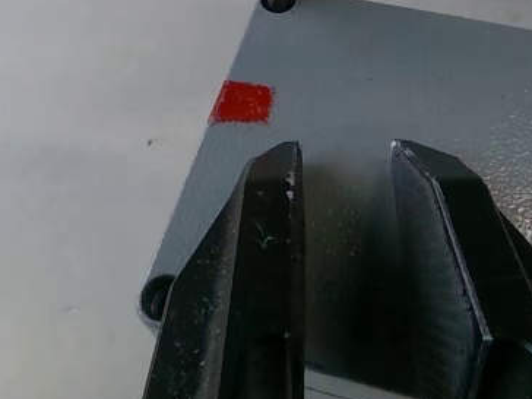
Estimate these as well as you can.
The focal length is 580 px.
Query: Would the small red sticker near 243,101 go between two walls 2.6 centimeters apart?
Result: yes
Query: Estimate how far from the lens the small red sticker near 243,101 is. (Unit: cm) Tell me briefly.
Result: 11.3 centimeters.
